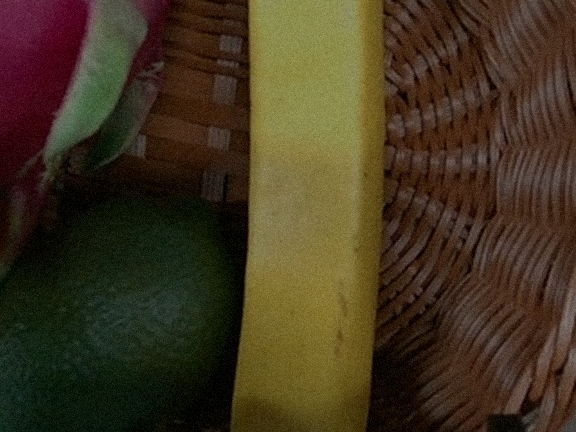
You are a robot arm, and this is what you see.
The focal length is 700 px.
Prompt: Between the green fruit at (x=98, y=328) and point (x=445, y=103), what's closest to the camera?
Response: The green fruit at (x=98, y=328)

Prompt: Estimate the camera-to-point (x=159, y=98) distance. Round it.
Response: About 24 centimeters

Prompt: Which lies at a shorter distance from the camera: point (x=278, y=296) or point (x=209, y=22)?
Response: Point (x=278, y=296)

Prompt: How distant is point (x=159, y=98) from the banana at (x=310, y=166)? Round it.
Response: About 8 centimeters

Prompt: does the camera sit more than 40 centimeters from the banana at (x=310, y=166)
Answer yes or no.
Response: No

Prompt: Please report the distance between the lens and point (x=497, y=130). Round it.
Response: About 21 centimeters

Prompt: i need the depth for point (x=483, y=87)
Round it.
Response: About 21 centimeters

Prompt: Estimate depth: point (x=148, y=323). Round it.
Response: About 18 centimeters

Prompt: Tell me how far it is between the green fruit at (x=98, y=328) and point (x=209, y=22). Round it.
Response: About 11 centimeters

